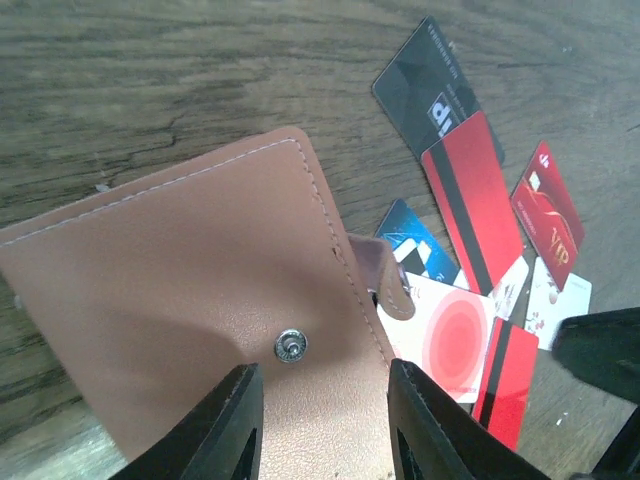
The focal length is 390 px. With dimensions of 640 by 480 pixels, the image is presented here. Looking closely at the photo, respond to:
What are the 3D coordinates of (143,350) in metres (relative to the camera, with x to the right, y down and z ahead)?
(-0.042, 0.025, 0.091)

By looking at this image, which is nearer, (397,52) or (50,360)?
(50,360)

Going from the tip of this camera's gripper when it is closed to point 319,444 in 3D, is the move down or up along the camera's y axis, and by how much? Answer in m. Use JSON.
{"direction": "down", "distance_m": 0.022}

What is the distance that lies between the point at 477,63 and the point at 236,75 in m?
0.133

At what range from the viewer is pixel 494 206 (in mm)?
206

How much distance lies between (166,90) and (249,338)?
7.3 cm

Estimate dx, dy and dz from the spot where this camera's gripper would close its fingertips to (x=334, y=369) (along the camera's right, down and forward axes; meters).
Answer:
(0.002, 0.000, 0.012)

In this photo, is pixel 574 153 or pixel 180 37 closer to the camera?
pixel 180 37

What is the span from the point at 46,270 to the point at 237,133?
2.56 inches

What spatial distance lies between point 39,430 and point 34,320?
0.102 feet

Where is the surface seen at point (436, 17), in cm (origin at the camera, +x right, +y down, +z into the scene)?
(5.1, -10.2, 17.6)

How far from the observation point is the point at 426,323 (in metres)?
0.175

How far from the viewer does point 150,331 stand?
0.298 ft

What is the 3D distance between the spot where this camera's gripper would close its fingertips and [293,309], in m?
0.021

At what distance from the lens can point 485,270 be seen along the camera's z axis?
0.203m

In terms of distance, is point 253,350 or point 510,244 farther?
point 510,244

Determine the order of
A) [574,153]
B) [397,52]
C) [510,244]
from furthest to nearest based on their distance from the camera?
1. [574,153]
2. [510,244]
3. [397,52]

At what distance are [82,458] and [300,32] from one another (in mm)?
144

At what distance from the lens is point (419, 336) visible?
0.566 ft

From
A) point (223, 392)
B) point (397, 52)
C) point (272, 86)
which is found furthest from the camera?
point (397, 52)

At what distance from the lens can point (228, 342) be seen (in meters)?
0.097

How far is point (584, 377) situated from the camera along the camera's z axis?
3.88 inches

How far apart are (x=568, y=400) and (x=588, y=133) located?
0.618ft

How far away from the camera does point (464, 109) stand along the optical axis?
0.620 feet

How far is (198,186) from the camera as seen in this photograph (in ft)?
0.296

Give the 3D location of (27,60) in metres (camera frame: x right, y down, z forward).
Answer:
(-0.070, -0.043, 0.092)

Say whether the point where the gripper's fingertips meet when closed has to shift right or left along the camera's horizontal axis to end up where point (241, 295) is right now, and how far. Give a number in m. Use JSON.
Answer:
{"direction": "left", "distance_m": 0.021}
